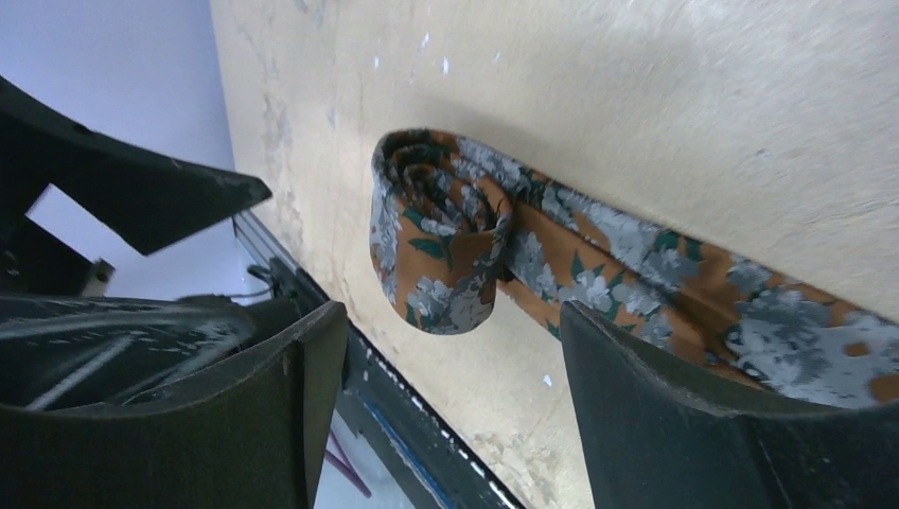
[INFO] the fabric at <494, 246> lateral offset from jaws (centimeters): right by 1.6
